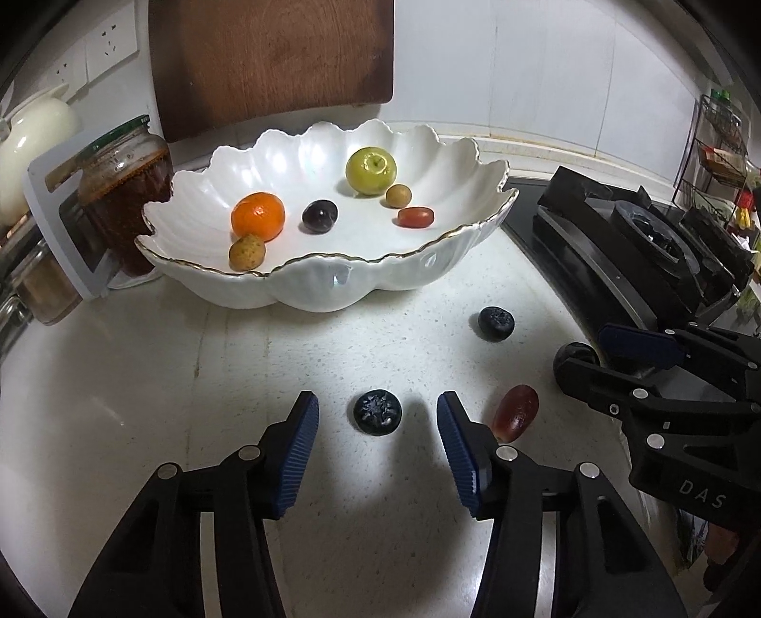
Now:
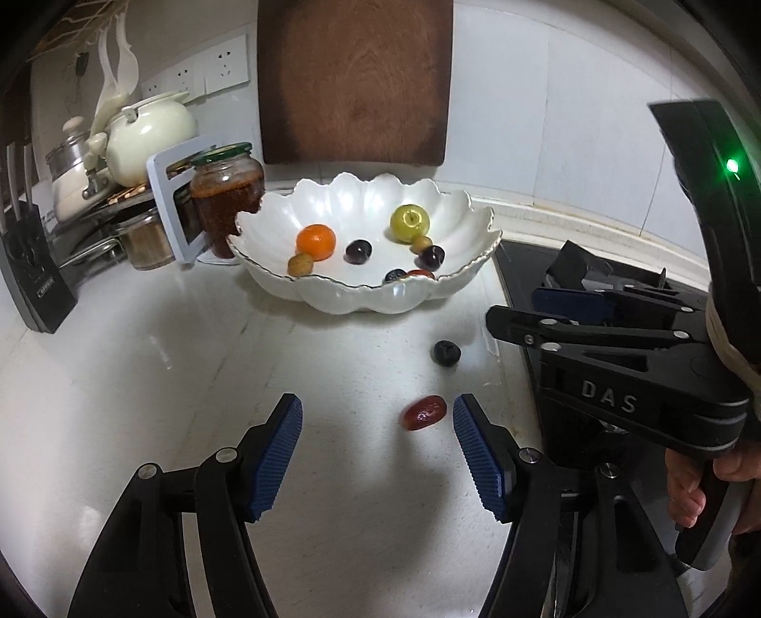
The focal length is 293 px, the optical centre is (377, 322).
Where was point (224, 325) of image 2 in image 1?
[167, 373]
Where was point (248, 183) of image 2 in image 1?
[150, 165]
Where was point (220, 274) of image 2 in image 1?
[141, 298]
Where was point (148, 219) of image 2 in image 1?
[39, 255]
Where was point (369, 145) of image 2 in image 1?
[299, 90]
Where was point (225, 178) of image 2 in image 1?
[119, 167]
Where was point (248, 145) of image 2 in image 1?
[145, 117]
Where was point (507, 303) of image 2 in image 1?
[516, 244]
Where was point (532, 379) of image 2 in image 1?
[586, 326]
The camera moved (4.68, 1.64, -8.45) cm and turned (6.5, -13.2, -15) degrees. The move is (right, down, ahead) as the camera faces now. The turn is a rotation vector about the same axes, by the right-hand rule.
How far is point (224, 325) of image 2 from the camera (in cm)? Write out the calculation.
Same point in image 1: (167, 373)
Lens distortion: too large to triangulate
Estimated depth ≈ 26.1 cm
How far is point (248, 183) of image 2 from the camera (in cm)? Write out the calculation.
Same point in image 1: (150, 165)
Lens distortion: too large to triangulate
Estimated depth ≈ 30.0 cm
